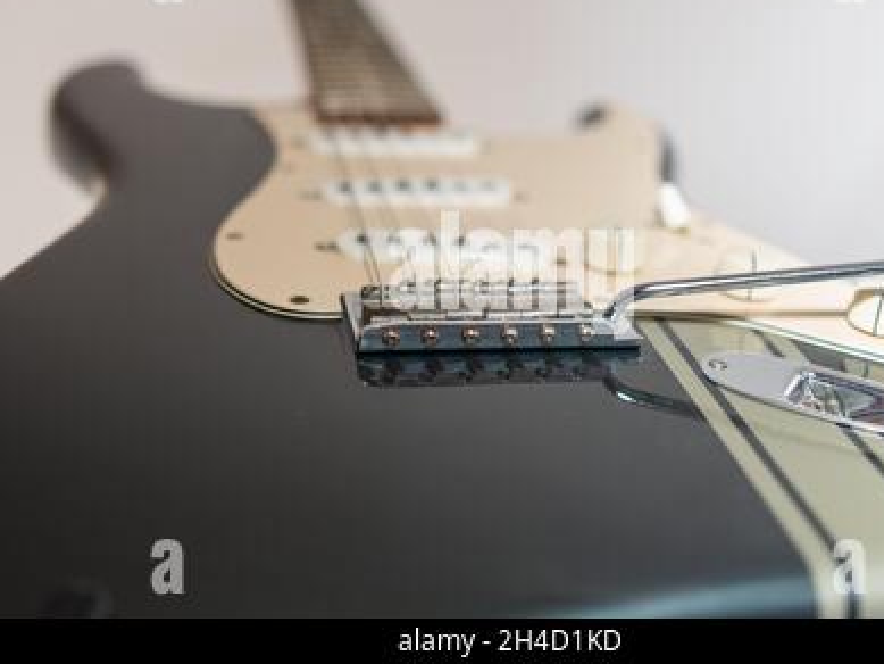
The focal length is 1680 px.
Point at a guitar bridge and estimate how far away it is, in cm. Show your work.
Pixel: (480, 317)
Edge pixels: (344, 312), (630, 326)
Span in pixels = sqrt((630 - 344)^2 + (326 - 312)^2) = 286 px
Actual span: about 8.9 cm
Depth = focal length * actual span / span in pixels = 1680 * 8.9 / 286 = 52.3 cm
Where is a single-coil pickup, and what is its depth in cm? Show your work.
Pixel: (419, 192)
Edge pixels: (319, 192), (510, 192)
Span in pixels = 510 - 319 = 191 px
Actual span: about 7.4 cm
Depth = focal length * actual span / span in pixels = 1680 * 7.4 / 191 = 65.1 cm
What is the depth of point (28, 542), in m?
0.416
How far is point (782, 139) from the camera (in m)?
0.865
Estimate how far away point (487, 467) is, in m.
0.450
